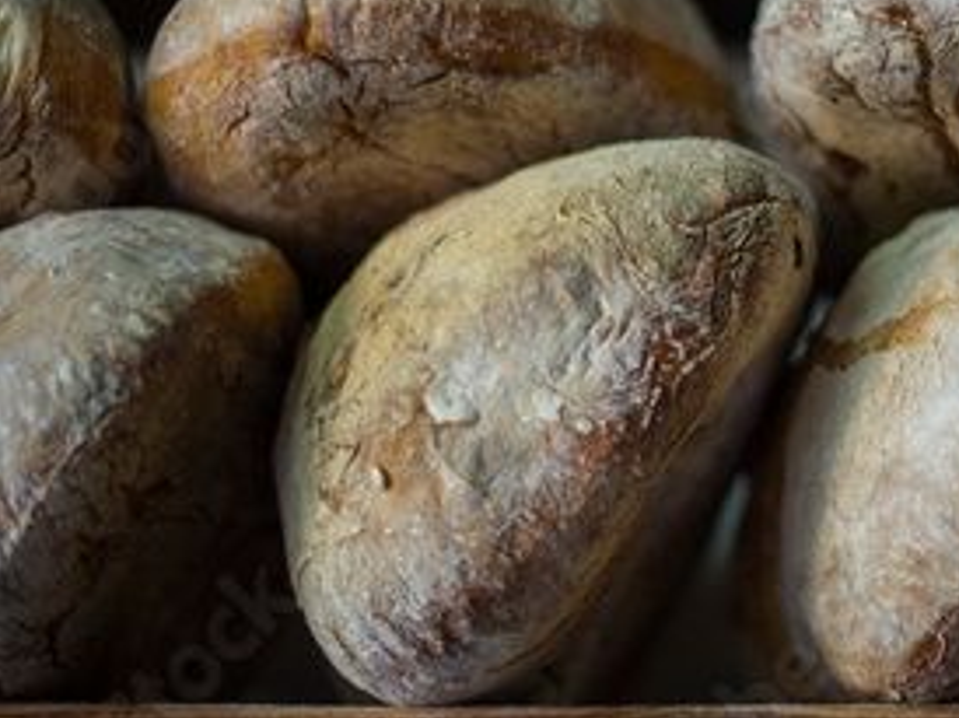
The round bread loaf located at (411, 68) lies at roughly 0.703 meters from the camera.
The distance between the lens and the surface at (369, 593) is 0.638 meters.
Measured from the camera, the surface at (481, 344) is 0.645 meters away.
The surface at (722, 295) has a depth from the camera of 0.632 meters.
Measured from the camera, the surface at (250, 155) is 0.725 meters away.
